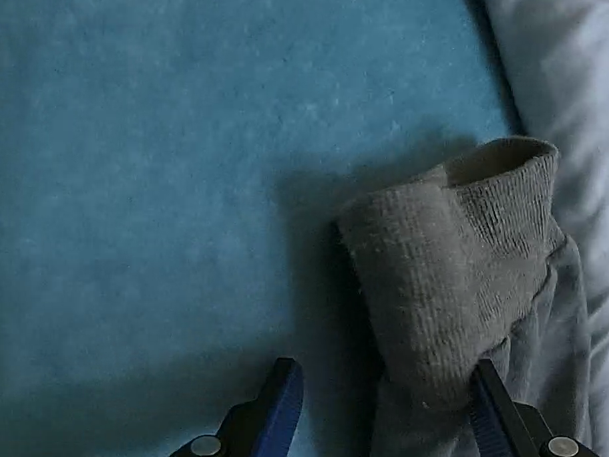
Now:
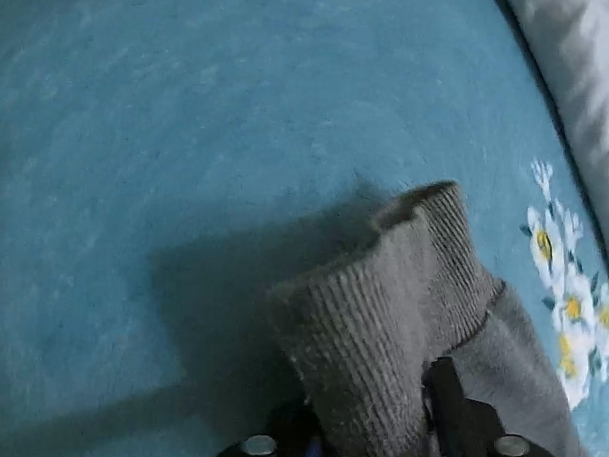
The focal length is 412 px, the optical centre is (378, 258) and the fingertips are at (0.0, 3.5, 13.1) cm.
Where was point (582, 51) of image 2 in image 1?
[577, 70]
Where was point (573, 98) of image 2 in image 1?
[553, 133]
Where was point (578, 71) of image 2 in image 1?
[566, 97]
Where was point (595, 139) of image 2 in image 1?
[574, 197]
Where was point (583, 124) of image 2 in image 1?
[561, 174]
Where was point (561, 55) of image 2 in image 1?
[545, 71]
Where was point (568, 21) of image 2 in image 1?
[562, 25]
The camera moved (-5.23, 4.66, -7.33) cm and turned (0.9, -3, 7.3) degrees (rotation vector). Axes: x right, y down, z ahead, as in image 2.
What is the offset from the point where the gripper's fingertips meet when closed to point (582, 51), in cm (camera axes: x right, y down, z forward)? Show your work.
In image 1: (577, 70)
Lens distortion: too large to triangulate
Depth by eye ≈ 24.7 cm
Right of the camera ≈ 15.0 cm
Down from the camera ≈ -15.1 cm
Offset = (right, down, depth) − fingertips = (15.0, -15.1, 24.7) − (0.0, 3.5, 13.1) = (15.0, -18.6, 11.6) cm
If I closed now, would that point be between the fingertips? no
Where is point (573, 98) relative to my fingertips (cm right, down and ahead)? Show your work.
In image 1: (553, 133)
Lens distortion: too large to triangulate
Depth by eye ≈ 27.0 cm
Right of the camera ≈ 14.8 cm
Down from the camera ≈ -12.1 cm
Offset = (right, down, depth) − fingertips = (14.8, -12.1, 27.0) − (0.0, 3.5, 13.1) = (14.8, -15.6, 13.9) cm
If I closed now, would that point be between the fingertips? no
